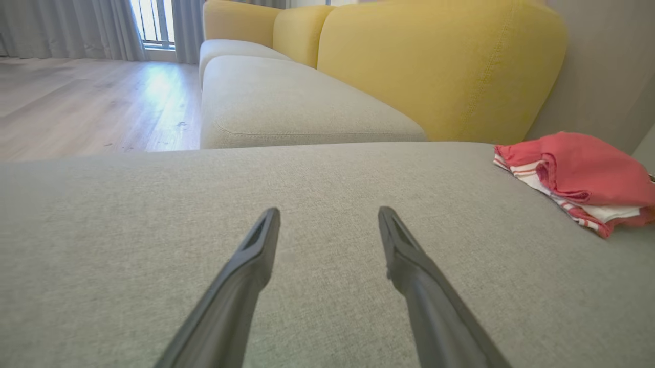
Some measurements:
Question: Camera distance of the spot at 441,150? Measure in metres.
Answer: 0.404 m

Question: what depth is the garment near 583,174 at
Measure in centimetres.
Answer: 28.8 cm

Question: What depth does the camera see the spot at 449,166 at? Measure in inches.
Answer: 13.2 in

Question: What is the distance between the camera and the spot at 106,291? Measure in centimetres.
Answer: 12.6 cm

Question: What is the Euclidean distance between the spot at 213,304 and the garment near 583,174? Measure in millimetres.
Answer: 410 mm

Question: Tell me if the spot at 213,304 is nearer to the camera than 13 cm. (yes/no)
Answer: Yes

